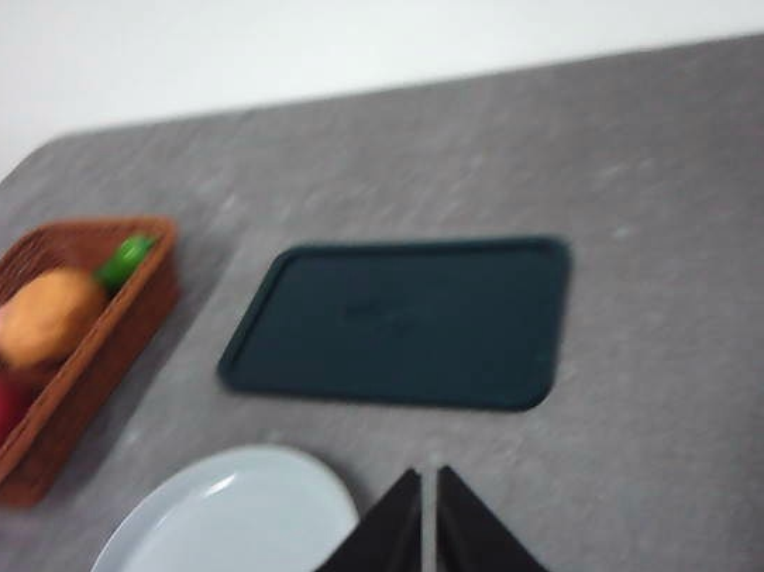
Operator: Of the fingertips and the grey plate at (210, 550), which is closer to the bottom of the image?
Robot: the grey plate at (210, 550)
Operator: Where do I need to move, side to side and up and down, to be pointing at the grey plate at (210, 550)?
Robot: 139 mm to the left; 206 mm down
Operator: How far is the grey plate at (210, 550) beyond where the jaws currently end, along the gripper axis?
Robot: 230 mm
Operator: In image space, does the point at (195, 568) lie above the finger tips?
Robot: no
